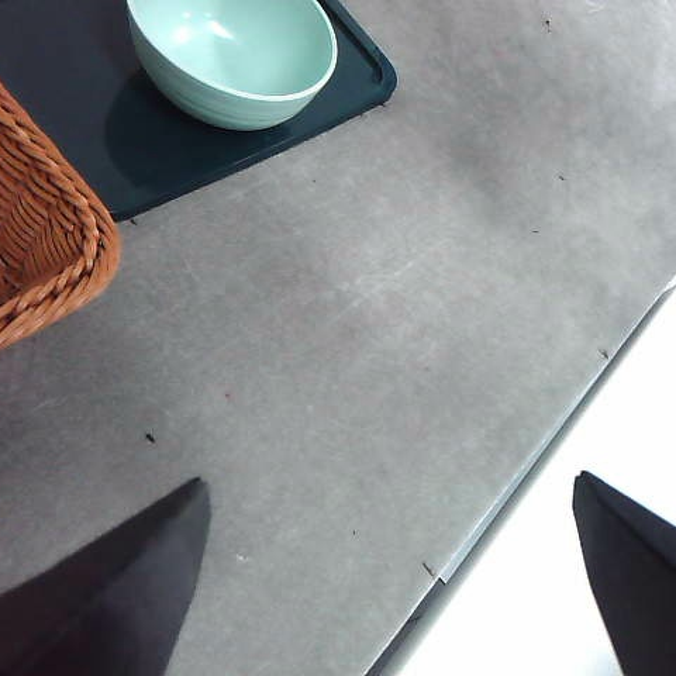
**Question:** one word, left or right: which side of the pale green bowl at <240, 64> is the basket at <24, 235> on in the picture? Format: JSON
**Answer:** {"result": "left"}

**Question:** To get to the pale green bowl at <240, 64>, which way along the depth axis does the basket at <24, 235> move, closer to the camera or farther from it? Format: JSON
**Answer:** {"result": "farther"}

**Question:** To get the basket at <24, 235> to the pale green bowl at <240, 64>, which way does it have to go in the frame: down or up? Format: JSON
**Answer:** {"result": "up"}

